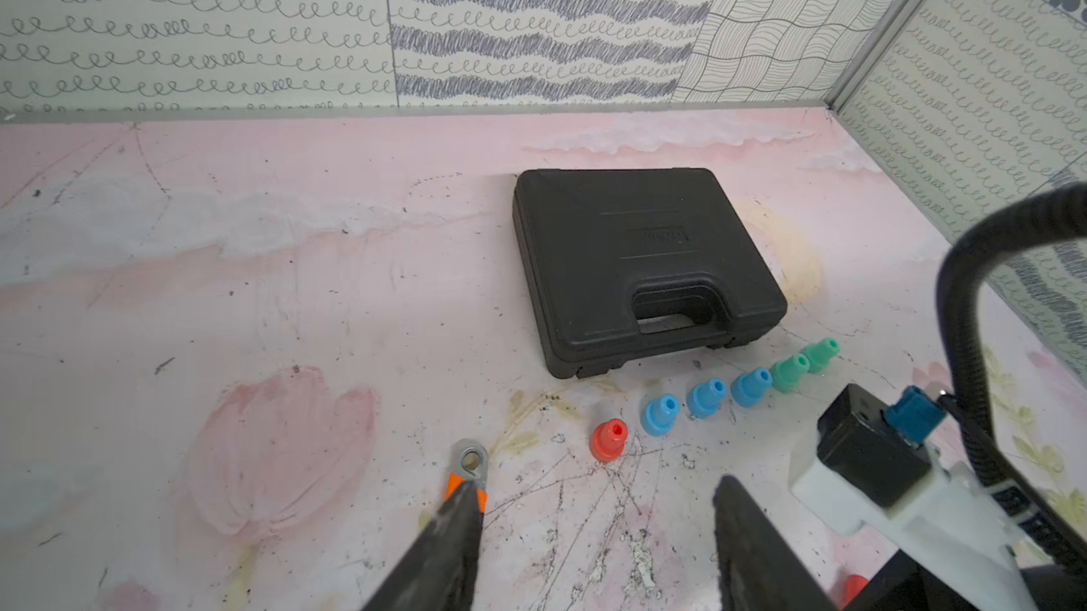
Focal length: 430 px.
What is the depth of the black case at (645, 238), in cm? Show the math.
Real span ~ 18.2 cm
Endpoints: (631, 169), (668, 351)
Apparent span = sqrt((668 - 631)**2 + (351 - 169)**2) = 186 px
Depth = focal length * real span / apparent span = 430 * 18.2 / 186 = 42.1 cm
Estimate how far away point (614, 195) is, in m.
0.430
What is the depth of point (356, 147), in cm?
46.5
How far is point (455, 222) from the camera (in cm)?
44.1
